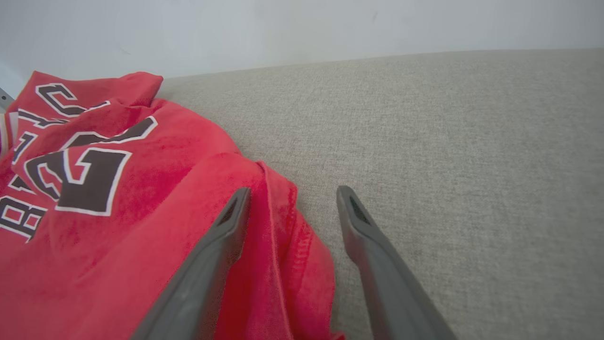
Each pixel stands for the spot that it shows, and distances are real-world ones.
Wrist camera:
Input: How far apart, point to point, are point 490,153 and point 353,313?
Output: roughly 4.2 in
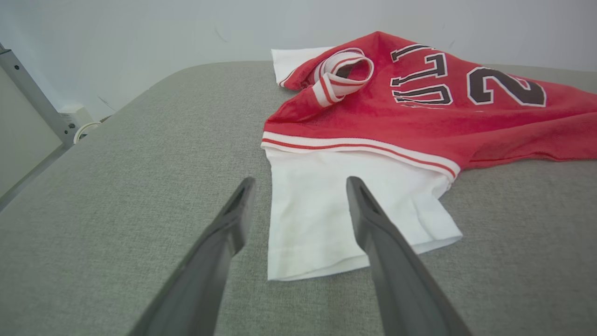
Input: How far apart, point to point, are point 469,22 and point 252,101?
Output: roughly 20.5 in
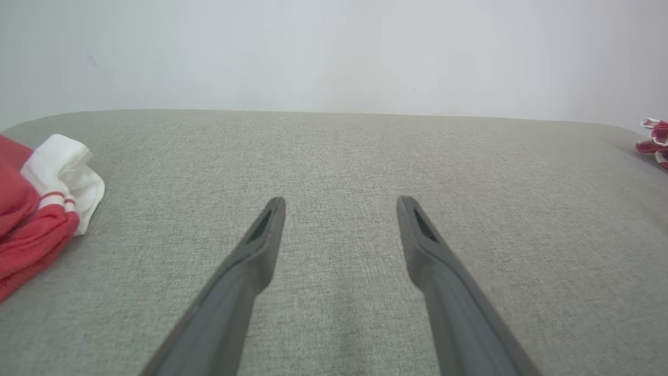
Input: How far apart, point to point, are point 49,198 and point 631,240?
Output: roughly 16.1 in
